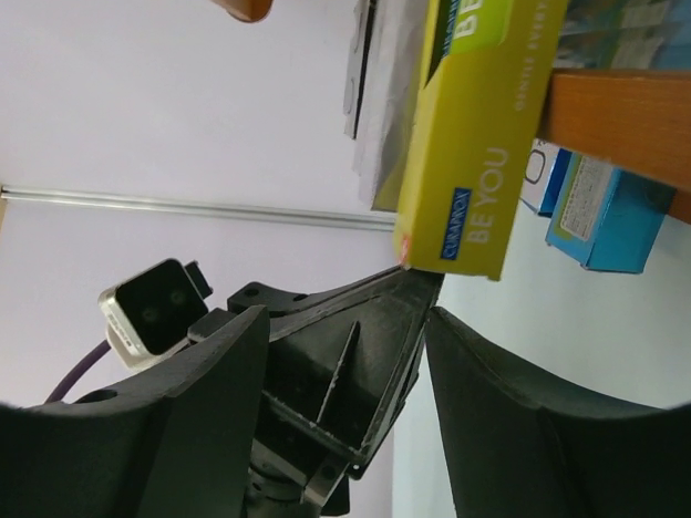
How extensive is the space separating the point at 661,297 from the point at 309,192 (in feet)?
2.392

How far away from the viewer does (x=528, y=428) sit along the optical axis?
60 mm

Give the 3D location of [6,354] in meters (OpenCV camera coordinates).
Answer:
(-0.754, 0.213, 0.958)

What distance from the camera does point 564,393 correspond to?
70 millimetres

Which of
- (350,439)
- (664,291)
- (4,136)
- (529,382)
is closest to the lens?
(529,382)

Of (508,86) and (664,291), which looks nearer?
(508,86)

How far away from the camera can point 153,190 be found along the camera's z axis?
96.1cm

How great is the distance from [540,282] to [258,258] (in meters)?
0.757

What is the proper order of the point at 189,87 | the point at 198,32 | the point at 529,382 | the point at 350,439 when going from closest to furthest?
the point at 529,382, the point at 350,439, the point at 198,32, the point at 189,87

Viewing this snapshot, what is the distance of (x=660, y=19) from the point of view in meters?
0.211

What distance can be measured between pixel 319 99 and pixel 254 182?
0.334 m

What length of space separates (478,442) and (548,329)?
34.4 centimetres

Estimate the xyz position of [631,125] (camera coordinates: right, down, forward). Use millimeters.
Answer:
(60, -28, 90)

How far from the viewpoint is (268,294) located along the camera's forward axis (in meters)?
0.222

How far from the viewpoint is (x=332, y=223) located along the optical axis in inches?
42.40

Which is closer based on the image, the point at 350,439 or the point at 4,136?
the point at 350,439

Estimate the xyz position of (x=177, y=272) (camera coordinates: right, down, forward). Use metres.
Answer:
(-0.093, 0.008, 0.241)

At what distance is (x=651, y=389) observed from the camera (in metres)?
0.267

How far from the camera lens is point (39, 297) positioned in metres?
0.979

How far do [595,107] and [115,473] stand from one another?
0.120 m

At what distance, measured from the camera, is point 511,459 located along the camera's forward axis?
0.067 meters

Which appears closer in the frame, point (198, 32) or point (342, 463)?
point (342, 463)

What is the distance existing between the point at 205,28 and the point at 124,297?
0.377 m
